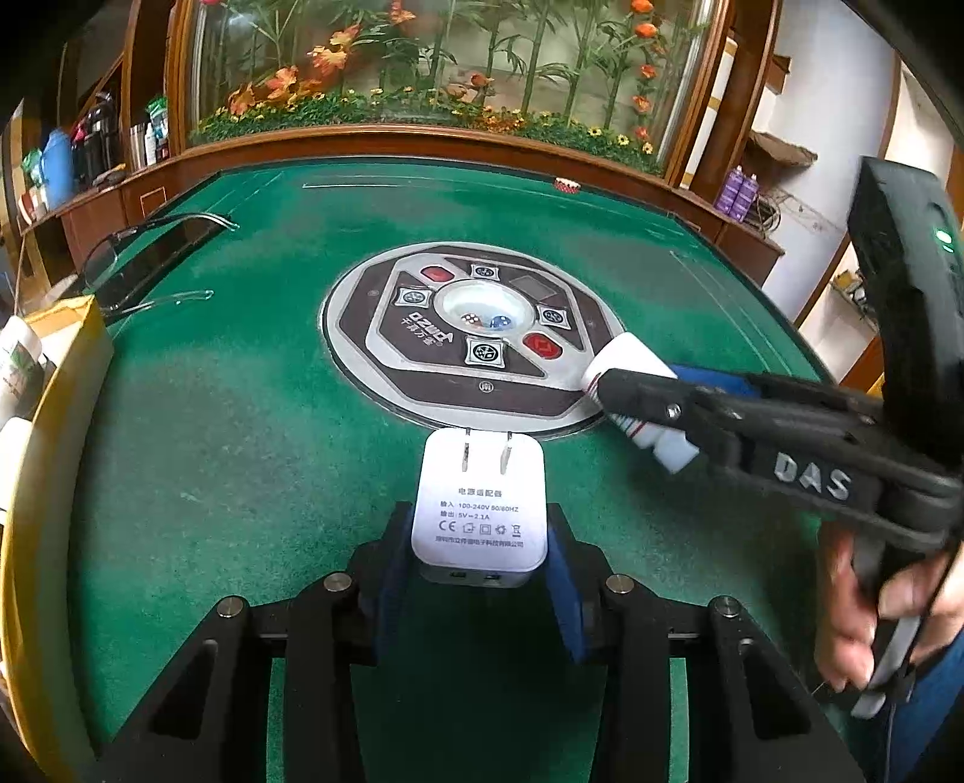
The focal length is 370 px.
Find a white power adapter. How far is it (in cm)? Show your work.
Pixel: (479, 517)
Opposite edges: (414, 502), (546, 513)
Size in pixels = √((546 - 414)² + (513 - 502)²) = 132 px
Physical size ≈ 3.9 cm
Depth = focal length · physical size / size in pixels = 370 · 3.9 / 132 = 10.9 cm
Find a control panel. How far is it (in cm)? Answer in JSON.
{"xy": [476, 338], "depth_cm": 20.2}
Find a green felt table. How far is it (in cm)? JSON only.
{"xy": [241, 451], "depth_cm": 13.3}
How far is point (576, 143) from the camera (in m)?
0.983
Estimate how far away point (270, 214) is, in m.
0.289
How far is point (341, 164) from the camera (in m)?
0.433
